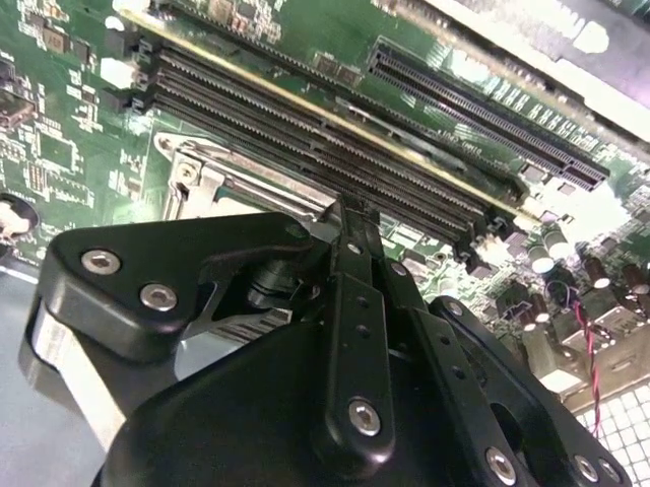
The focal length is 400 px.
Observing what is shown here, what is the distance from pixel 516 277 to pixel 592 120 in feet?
0.245

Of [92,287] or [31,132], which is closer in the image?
[92,287]

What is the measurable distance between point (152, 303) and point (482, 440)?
0.197 feet

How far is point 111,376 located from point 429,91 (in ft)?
0.373

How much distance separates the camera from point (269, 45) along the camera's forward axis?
0.133 metres

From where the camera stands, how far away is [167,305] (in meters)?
0.068

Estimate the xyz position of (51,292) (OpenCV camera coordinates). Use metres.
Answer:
(-0.045, 0.008, 0.066)

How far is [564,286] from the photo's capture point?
0.547 feet

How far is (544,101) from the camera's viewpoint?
5.17 inches

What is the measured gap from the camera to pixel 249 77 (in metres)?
0.134

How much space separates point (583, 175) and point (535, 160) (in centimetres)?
1.9

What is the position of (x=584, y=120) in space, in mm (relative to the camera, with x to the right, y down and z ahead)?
(87, -41, 133)

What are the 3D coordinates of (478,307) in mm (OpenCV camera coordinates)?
(76, 32, 197)

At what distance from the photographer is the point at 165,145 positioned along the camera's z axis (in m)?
0.163

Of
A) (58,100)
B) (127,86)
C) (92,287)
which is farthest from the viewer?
(58,100)

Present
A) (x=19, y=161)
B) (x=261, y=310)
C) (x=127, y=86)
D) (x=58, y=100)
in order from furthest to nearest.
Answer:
(x=19, y=161)
(x=58, y=100)
(x=127, y=86)
(x=261, y=310)

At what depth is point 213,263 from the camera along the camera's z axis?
0.280 feet

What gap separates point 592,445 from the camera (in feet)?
0.274

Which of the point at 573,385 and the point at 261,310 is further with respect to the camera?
the point at 573,385

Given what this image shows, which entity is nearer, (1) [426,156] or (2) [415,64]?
(2) [415,64]

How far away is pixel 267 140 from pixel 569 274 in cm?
13.8

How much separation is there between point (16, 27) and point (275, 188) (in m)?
0.107

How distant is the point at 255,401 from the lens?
65mm
